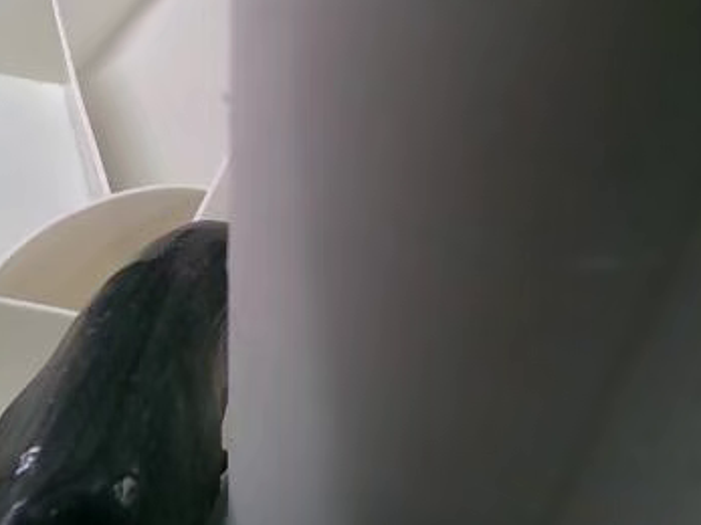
> How far is the spot at (633, 330) from the spot at (99, 303) in centimeters?
4.4cm
> distance camera the spot at (368, 103)
Answer in centimeters.
5.1cm
> Tell me how far into the scene the spot at (679, 421) sits, measured from the camera. Answer in centimeters.
6.1cm
> Compute the depth of the spot at (524, 55) in camera coordinates. Answer in centimeters.
4.7cm
